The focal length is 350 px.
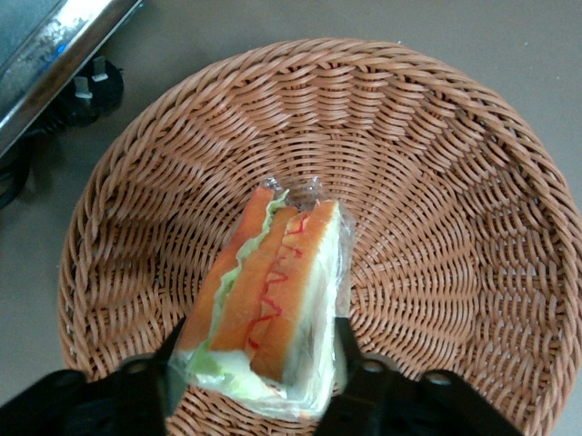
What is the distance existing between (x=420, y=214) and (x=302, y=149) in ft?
0.286

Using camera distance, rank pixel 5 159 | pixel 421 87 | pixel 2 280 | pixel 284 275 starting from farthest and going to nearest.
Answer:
pixel 2 280 → pixel 5 159 → pixel 421 87 → pixel 284 275

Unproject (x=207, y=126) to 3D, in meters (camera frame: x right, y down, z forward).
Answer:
(-0.048, -0.054, 0.199)

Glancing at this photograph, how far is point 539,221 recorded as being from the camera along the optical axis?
0.651 feet

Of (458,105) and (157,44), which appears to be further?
(157,44)

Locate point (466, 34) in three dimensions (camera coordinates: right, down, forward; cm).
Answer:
(11.7, -12.8, 23.7)

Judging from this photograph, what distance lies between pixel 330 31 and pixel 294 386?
0.709 ft

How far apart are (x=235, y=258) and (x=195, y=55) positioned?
0.486 ft

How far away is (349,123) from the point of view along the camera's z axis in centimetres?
22.5

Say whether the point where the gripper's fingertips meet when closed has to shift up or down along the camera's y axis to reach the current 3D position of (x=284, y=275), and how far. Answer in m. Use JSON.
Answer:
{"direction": "up", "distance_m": 0.031}

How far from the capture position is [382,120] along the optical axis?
0.708 feet

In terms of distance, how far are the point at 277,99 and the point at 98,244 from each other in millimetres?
127

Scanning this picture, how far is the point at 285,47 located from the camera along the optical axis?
0.180 metres

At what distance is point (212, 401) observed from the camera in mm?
237

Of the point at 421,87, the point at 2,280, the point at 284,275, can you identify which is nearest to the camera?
the point at 284,275

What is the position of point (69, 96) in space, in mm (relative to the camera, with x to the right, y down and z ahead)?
(-128, -72, 200)

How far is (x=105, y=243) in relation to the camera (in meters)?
0.194

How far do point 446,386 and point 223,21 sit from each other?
0.236 metres

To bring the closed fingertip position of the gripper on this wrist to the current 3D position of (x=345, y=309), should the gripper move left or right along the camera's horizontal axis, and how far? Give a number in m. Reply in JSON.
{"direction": "right", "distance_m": 0.041}

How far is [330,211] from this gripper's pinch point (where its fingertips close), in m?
0.071

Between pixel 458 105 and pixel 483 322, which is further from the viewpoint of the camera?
pixel 483 322

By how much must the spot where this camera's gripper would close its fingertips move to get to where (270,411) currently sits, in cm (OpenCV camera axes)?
(0.0, 4.4, 1.6)

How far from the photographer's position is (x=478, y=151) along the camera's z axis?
0.670 ft

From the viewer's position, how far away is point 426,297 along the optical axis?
0.231 metres

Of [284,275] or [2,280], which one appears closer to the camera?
[284,275]

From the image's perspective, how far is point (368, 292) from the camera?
0.759ft
